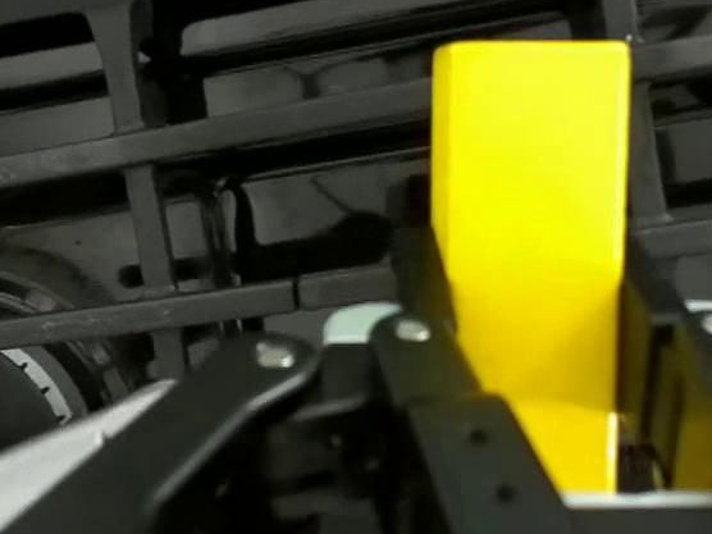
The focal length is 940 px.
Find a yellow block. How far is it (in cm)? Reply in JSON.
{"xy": [528, 146], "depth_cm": 15.4}
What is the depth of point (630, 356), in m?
0.14
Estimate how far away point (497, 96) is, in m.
0.15
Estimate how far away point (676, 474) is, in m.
0.13
